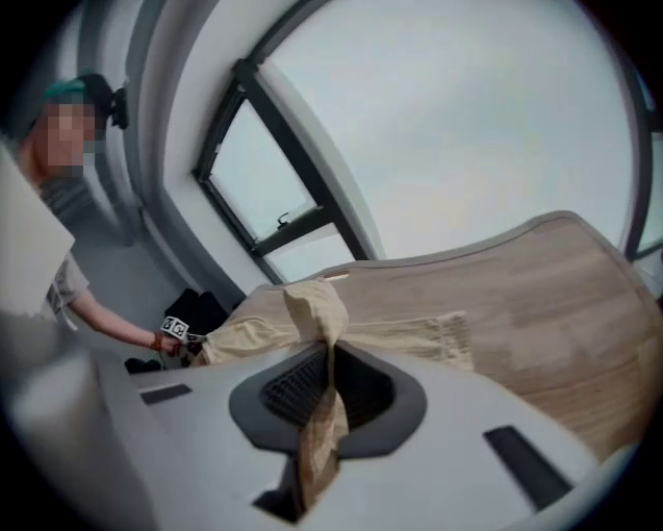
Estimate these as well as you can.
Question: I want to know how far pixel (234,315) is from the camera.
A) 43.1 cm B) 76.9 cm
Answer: B)

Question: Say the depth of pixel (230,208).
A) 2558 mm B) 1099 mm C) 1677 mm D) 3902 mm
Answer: B)

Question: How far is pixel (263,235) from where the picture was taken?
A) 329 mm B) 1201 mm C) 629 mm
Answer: B)

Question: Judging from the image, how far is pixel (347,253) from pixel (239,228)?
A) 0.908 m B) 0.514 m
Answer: A)

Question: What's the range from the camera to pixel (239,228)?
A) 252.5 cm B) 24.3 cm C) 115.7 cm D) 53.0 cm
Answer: C)

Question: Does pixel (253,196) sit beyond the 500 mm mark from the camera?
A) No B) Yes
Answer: B)

